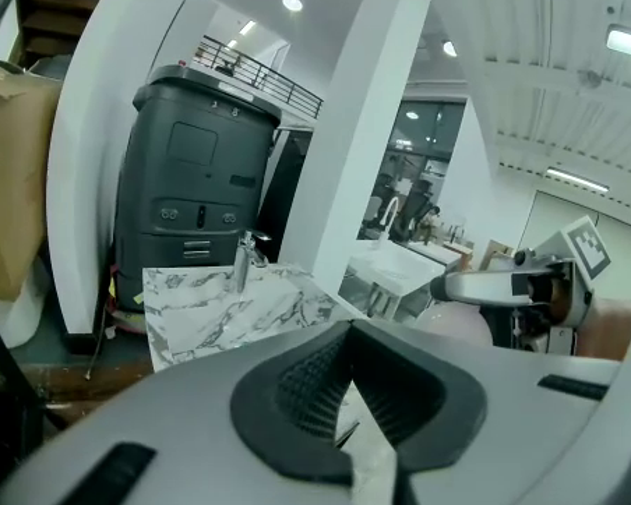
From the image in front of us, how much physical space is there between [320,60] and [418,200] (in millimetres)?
5799

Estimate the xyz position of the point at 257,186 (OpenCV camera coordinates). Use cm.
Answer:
(-26.0, -28.5, 89.3)

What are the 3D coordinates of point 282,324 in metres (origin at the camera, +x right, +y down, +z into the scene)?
(-0.106, 0.230, 0.674)

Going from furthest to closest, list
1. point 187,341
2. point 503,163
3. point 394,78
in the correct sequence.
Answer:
1. point 503,163
2. point 394,78
3. point 187,341

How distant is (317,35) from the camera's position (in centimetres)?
392.4

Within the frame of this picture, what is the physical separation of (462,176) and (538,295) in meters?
6.034

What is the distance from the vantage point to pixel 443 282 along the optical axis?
17.2 cm

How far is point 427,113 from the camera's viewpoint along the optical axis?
16.125 ft

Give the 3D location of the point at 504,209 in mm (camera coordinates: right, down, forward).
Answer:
(4694, -929, 3956)

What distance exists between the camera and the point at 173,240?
0.733 metres

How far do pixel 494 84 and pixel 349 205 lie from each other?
269.6cm

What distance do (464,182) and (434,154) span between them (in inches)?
47.87

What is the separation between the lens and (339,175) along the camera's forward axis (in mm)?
707

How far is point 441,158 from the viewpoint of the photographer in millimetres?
4869

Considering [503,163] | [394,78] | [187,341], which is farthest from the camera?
[503,163]

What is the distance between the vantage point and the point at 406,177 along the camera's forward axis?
5582 mm

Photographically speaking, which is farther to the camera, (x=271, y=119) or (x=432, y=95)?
(x=432, y=95)

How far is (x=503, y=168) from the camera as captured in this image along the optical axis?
12.492 feet

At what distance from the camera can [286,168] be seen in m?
1.119

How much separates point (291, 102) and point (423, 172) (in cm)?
463.0

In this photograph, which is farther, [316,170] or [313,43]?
[313,43]

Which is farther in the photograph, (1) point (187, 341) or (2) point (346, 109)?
(2) point (346, 109)

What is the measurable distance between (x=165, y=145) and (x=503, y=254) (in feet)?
20.497
